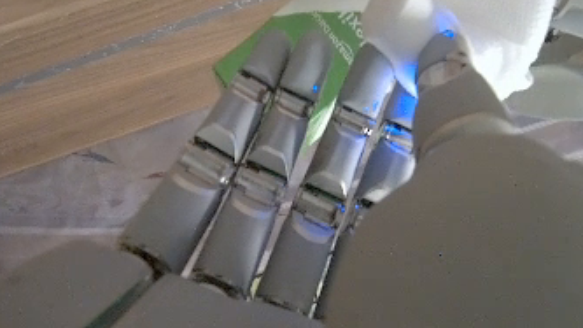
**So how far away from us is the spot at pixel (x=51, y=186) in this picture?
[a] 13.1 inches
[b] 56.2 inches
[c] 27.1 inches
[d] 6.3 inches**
c

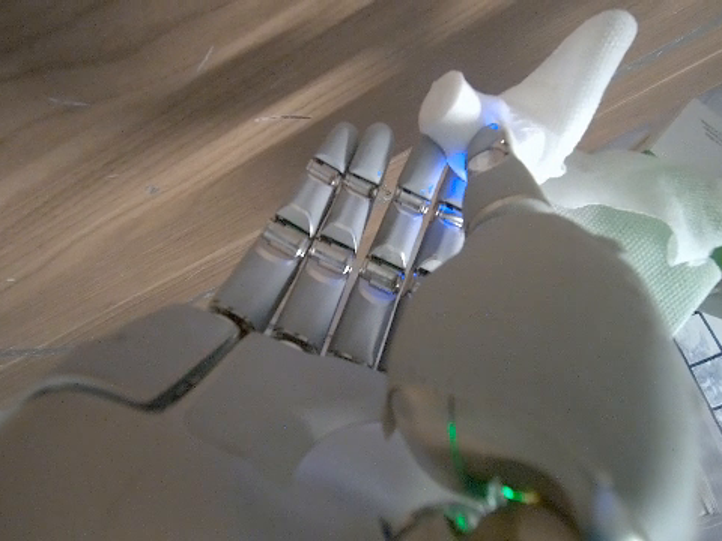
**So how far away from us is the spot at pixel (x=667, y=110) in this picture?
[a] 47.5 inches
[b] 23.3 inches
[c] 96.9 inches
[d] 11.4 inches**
b

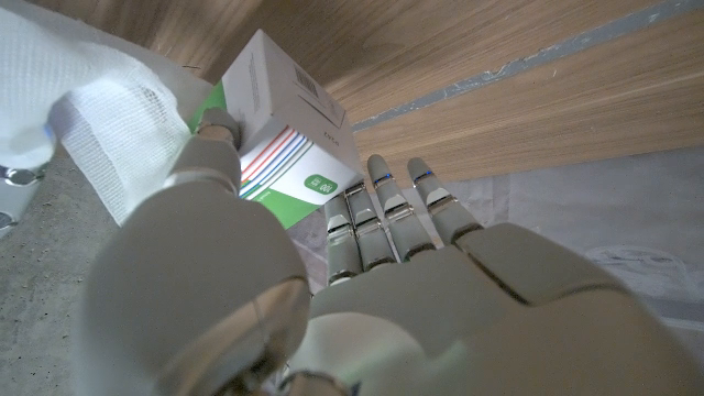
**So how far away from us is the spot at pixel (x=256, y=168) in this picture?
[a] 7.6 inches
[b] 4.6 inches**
b

